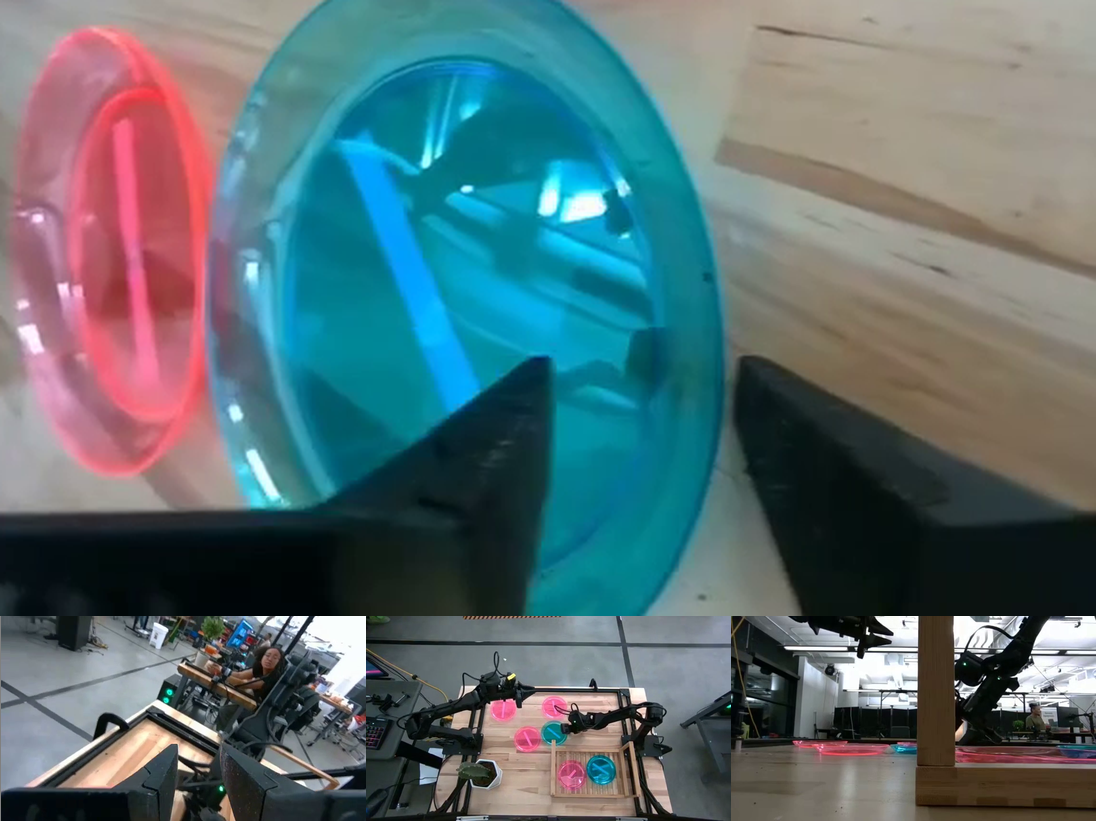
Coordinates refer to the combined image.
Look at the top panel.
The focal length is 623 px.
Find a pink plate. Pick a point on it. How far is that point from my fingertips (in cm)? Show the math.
Where the fingertips would meet: pixel (658, 383), depth ≈ 10.9 cm
Pink plate: pixel (108, 243), depth ≈ 20.4 cm
Forward = object depth - fingertip depth = 20.4 - 10.9 = 9.5 cm
Right of the fingertips ≈ -17.4 cm
Down from the fingertips ≈ -3.0 cm
Straight-line distance = √(forward² + right² + down²) = √(9.5² + (-17.4)² + (-3.0)²) = 20.1 cm
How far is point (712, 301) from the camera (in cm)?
9.9
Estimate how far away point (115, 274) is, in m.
0.20
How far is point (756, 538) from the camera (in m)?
0.10
